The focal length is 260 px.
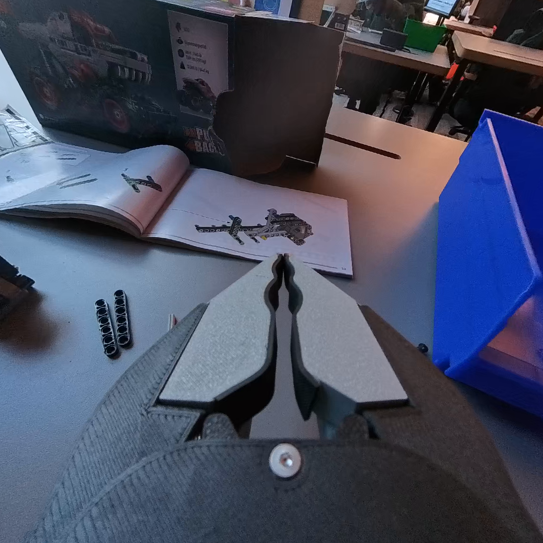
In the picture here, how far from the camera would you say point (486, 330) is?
0.13 m

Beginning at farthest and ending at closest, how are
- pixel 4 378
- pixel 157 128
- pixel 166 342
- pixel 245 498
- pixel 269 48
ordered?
pixel 157 128, pixel 269 48, pixel 4 378, pixel 166 342, pixel 245 498

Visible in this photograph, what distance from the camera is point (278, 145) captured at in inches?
12.72

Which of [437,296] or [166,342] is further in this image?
[437,296]

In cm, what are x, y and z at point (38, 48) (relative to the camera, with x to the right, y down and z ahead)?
(-23.6, -22.6, 28.9)

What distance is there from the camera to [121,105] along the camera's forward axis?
307mm

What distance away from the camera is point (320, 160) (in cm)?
38.5

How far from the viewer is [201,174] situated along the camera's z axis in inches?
12.26

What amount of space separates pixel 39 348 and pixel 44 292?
0.152 ft

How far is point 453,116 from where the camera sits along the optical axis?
1.84 m

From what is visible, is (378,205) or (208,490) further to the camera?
(378,205)

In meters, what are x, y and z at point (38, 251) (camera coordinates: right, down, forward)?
(-0.187, -0.015, 0.224)

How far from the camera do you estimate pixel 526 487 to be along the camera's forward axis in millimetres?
142

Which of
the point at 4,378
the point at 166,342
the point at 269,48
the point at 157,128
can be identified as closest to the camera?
the point at 166,342

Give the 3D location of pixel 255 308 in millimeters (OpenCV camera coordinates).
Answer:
(-5, 14, 94)

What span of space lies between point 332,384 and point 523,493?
181mm

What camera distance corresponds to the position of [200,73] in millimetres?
262

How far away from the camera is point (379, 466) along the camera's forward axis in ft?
0.15

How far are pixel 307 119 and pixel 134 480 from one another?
0.35 metres

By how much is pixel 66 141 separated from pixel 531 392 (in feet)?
1.63

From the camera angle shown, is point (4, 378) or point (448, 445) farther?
point (4, 378)

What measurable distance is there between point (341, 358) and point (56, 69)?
16.18 inches

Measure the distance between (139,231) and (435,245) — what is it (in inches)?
11.91
